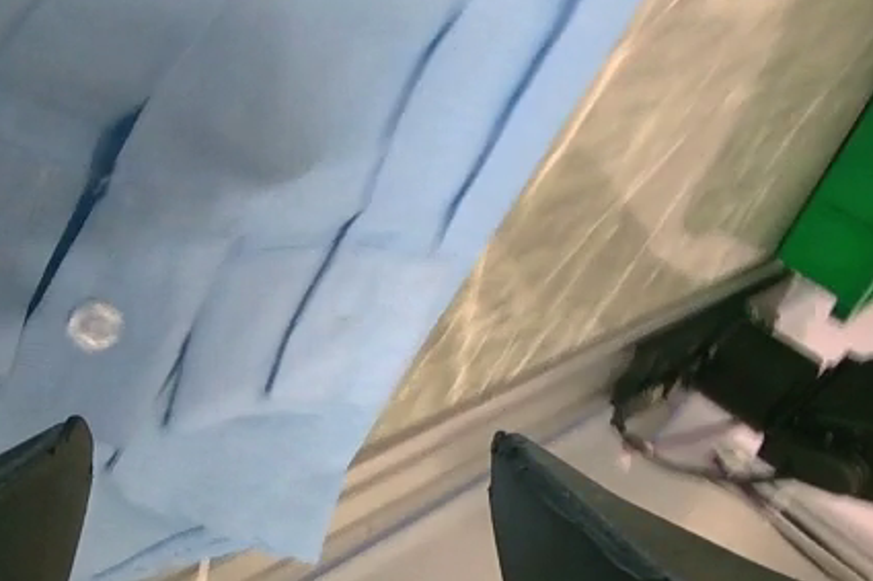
Quick sanity check: is the white button closer than 0.08 m to the end effector tips? Yes or no? yes
How far is it, along the gripper's heading, from the fingertips to the blue cloth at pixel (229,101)? roughly 0.063 m
Operator question: is the blue cloth to the gripper's left in this view? Yes or no? yes
